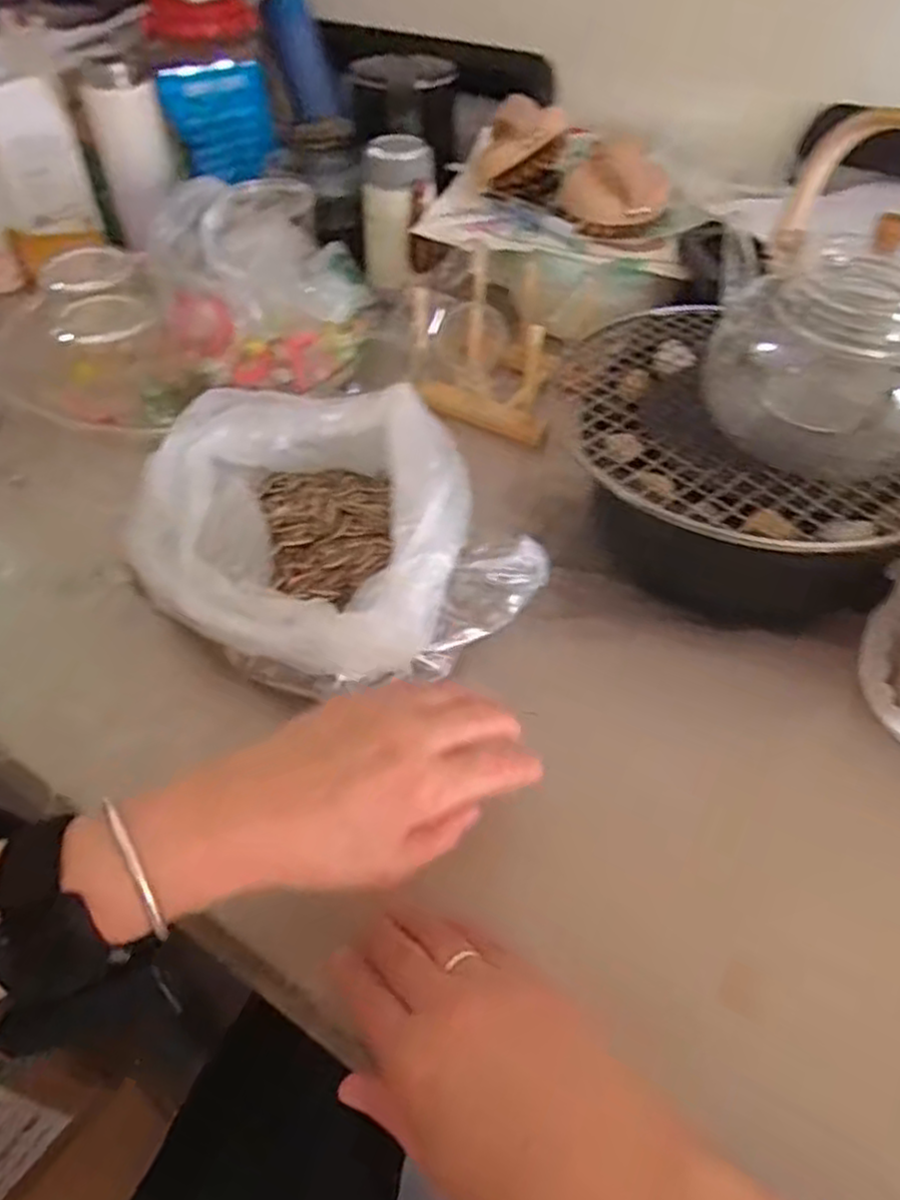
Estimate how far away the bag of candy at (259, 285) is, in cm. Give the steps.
Edges: (156, 285), (366, 285)
True size ~ 17.6 cm
Size in the image = 366 - 156 = 210 px
Focal length ~ 750 px
Distance from the camera = focal length * true size / size in the image = 750 * 17.6 / 210 = 62.9 cm
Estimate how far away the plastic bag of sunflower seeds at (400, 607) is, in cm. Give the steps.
Edges: (125, 556), (549, 558)
True size ~ 27.0 cm
Size in the image = sqrt((549 - 125)**2 + (558 - 556)**2) = 424 px
Distance from the camera = focal length * true size / size in the image = 750 * 27.0 / 424 = 47.8 cm
